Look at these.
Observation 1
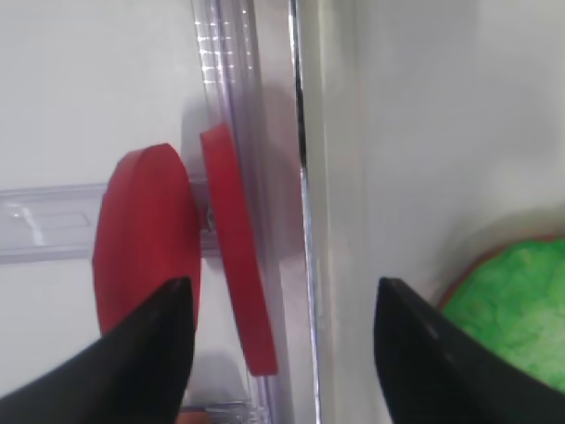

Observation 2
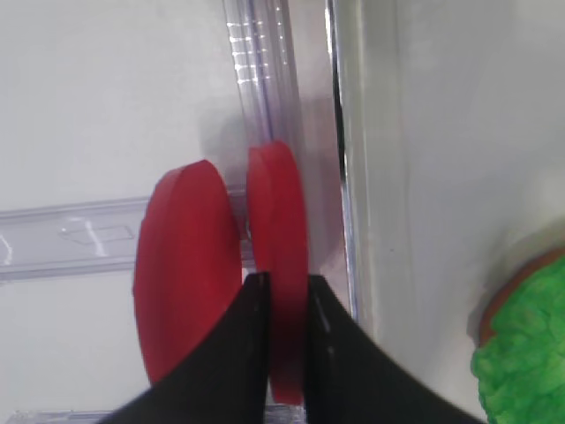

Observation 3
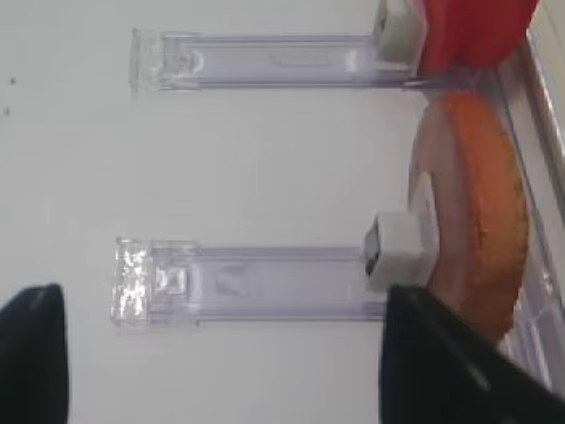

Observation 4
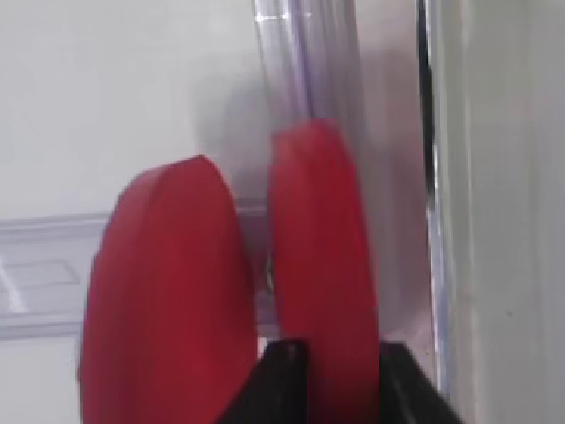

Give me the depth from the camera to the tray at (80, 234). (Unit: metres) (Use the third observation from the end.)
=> 0.196
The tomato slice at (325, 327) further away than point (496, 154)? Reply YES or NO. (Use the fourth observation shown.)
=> NO
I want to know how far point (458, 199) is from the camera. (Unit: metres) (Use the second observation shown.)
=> 0.175
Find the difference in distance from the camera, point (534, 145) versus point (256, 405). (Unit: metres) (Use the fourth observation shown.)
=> 0.070
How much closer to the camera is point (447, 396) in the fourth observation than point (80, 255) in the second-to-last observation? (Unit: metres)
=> 0.152
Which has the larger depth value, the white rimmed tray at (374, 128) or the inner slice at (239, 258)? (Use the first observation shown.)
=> white rimmed tray
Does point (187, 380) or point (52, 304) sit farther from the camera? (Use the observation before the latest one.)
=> point (187, 380)
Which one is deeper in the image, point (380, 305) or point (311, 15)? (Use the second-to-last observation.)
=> point (311, 15)
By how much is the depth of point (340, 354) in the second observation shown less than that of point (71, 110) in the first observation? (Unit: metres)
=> 0.102
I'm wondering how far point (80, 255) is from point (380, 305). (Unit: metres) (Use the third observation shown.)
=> 0.132
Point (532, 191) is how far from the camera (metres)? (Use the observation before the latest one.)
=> 0.379
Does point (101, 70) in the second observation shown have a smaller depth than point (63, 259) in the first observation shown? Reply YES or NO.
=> YES
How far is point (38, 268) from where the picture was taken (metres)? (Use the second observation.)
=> 0.206
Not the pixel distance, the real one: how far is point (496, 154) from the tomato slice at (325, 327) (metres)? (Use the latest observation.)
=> 0.086
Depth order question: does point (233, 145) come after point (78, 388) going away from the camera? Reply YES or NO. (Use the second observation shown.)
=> NO
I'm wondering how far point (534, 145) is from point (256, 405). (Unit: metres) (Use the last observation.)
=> 0.102
